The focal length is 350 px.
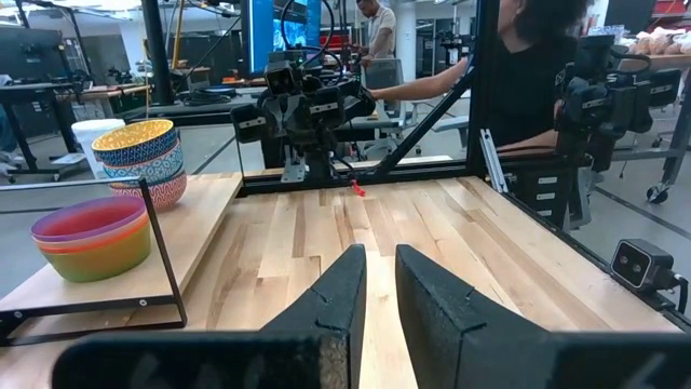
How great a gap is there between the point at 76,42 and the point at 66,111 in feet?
2.745

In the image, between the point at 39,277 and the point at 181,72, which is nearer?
the point at 39,277

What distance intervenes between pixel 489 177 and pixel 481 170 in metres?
0.028

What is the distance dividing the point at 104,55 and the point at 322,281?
5.660 m

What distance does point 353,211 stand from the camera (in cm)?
66.3

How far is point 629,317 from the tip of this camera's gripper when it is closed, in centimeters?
39.9

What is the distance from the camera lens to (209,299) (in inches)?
17.22

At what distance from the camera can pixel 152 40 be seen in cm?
107.8

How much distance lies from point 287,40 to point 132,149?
2.606 ft

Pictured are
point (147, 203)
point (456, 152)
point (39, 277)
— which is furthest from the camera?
point (456, 152)

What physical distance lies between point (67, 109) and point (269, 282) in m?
5.043

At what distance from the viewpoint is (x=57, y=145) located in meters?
4.215

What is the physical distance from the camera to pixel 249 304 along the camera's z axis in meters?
0.426

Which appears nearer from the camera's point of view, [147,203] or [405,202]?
[147,203]

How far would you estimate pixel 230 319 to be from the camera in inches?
15.82

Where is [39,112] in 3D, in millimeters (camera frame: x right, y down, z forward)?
(-3544, -973, 3966)

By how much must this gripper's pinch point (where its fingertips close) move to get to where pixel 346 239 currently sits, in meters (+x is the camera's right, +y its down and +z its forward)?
(-0.014, 0.048, 0.456)

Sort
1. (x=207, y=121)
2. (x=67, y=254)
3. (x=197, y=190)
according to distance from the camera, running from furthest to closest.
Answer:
(x=207, y=121)
(x=197, y=190)
(x=67, y=254)

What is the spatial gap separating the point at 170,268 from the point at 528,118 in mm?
779

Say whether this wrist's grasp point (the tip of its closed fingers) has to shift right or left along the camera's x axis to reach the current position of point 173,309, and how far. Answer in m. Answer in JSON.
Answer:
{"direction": "left", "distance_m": 0.215}

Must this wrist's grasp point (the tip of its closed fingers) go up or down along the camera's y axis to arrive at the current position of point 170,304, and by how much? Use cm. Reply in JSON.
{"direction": "down", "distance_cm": 9.8}

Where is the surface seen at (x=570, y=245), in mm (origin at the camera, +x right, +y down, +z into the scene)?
(322, 69, 502)

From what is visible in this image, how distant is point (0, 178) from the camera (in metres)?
3.781

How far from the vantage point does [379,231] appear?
0.583m

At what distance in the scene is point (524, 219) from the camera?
0.589 metres

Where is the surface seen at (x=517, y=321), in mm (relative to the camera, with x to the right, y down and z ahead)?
(30, 22, 61)

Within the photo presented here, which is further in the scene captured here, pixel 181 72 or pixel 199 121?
pixel 181 72
